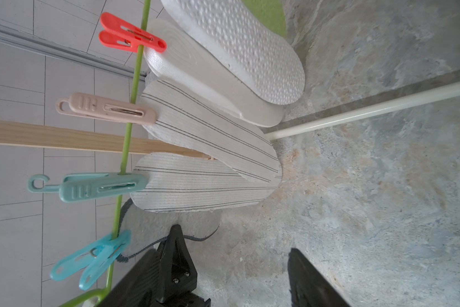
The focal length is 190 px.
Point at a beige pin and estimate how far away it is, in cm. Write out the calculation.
Location: (106, 110)
Edges: (105, 120), (108, 98)
Apparent span = √((108 - 105)² + (120 - 98)²) = 22 px
Actual span ≈ 1.6 cm
Depth = focal length · actual span / apparent span = 190 · 1.6 / 22 = 13.8 cm
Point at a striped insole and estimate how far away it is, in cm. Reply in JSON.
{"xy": [201, 187], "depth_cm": 21.8}
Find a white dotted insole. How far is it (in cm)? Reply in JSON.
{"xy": [236, 39], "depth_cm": 18.7}
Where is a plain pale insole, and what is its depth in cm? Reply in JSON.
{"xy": [207, 82], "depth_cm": 19.4}
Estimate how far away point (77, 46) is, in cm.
62.2
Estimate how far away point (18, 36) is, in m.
0.544
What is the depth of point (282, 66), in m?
0.239
